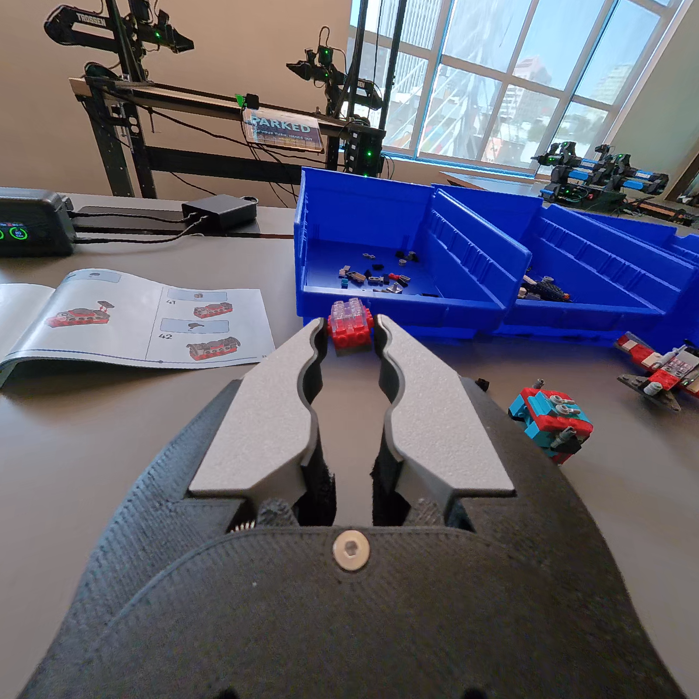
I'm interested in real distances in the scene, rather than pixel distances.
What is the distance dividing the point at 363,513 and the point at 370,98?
2086 millimetres

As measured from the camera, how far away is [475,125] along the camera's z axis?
2771 millimetres

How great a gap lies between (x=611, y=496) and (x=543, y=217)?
47.7 cm

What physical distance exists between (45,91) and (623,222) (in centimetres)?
284.5

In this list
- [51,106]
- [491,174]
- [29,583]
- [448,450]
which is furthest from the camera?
[491,174]

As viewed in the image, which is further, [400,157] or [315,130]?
[400,157]

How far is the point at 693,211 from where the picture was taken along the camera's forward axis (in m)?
2.691

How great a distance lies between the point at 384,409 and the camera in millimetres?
235

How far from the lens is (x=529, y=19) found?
2392mm

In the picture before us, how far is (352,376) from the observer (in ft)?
0.850

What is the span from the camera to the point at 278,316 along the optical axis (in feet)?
1.029

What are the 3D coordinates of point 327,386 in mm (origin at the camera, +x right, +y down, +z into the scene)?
(-18, 31, 246)

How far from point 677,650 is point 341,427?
0.201m

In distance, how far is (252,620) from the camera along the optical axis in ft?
0.140

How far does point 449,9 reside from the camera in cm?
219.0

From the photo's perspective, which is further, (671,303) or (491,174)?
(491,174)

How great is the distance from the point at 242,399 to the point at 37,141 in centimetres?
288.1

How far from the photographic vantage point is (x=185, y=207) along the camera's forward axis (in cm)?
46.8

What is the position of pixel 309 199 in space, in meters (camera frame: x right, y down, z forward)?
(-0.062, -0.233, 0.463)

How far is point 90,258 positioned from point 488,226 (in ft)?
1.497

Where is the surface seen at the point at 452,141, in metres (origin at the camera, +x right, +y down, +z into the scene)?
(0.964, -1.952, 2.797)

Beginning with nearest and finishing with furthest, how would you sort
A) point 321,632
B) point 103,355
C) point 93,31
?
point 321,632
point 103,355
point 93,31

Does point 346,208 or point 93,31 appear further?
point 93,31
